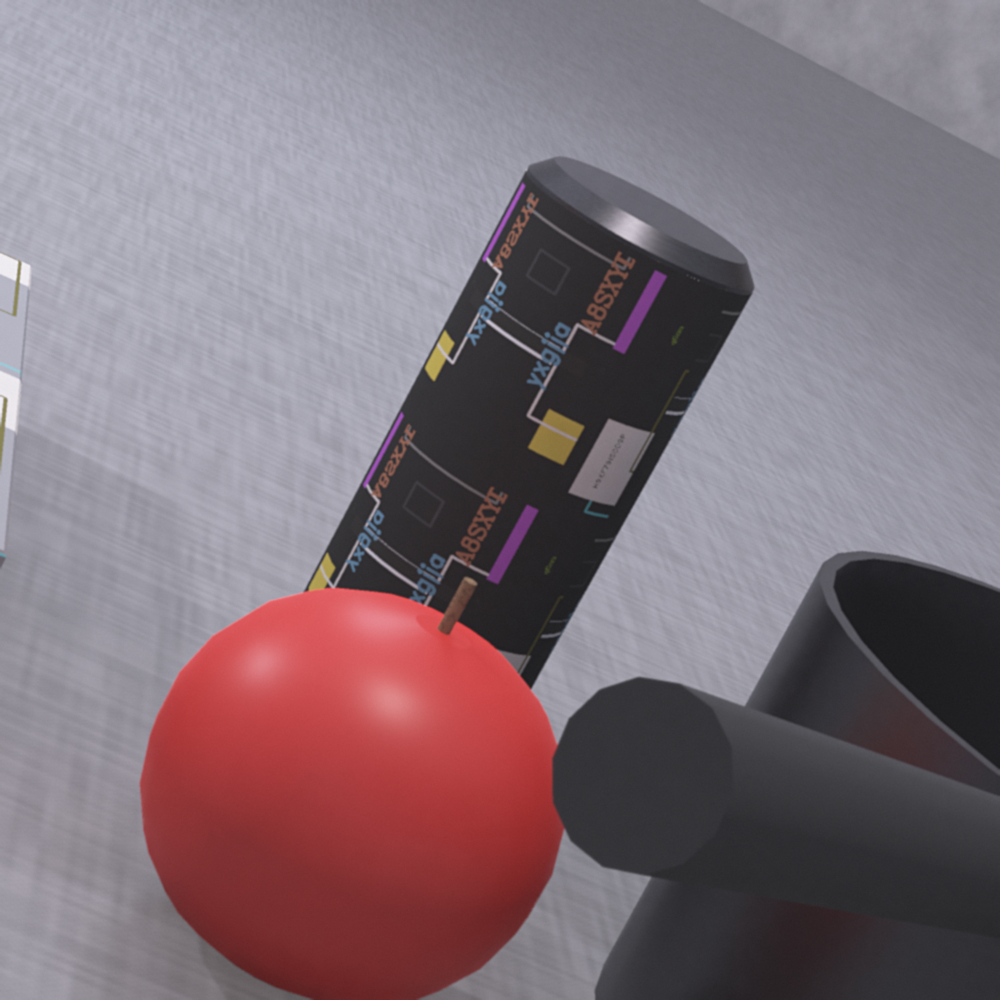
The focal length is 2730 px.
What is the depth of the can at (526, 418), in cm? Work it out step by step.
True span ≈ 5.2 cm
Edge pixels: (423, 364), (646, 482)
Apparent span = √((646 − 423)² + (482 − 364)²) = 252 px
Depth = focal length × true span / apparent span = 2730 × 5.2 / 252 = 56.3 cm
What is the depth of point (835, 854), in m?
0.332
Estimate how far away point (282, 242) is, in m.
1.014
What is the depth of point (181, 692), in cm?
46.3
